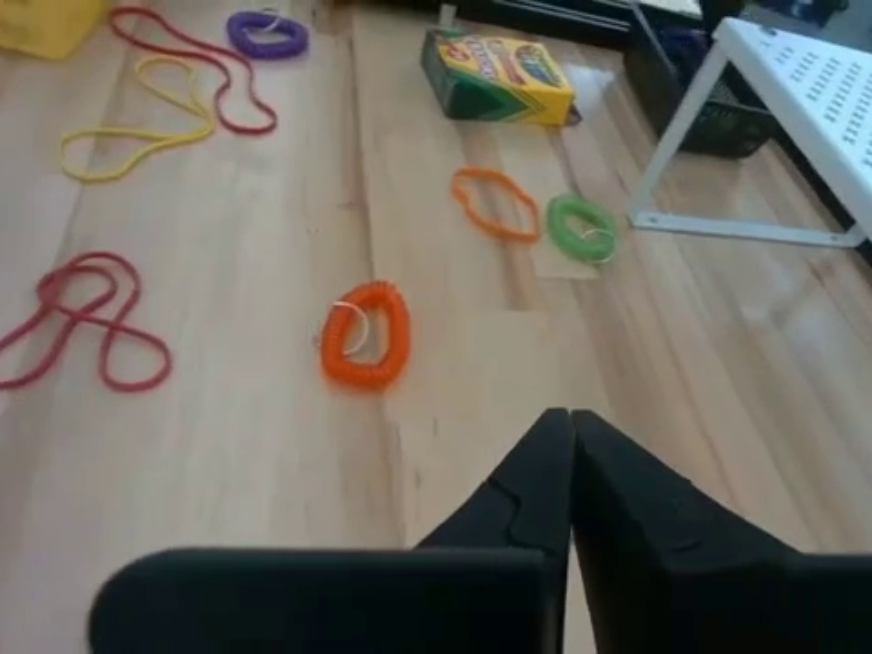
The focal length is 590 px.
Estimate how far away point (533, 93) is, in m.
0.424
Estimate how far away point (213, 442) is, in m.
0.230
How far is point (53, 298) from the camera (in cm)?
24.6
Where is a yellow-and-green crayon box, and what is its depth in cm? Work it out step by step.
Location: (496, 79)
Endpoints: (426, 73), (567, 82)
Apparent size = sqrt((567 - 426)**2 + (82 - 73)**2) = 141 px
Real size ~ 10.5 cm
Distance from the camera = focal length * real size / apparent size = 590 * 10.5 / 141 = 43.9 cm
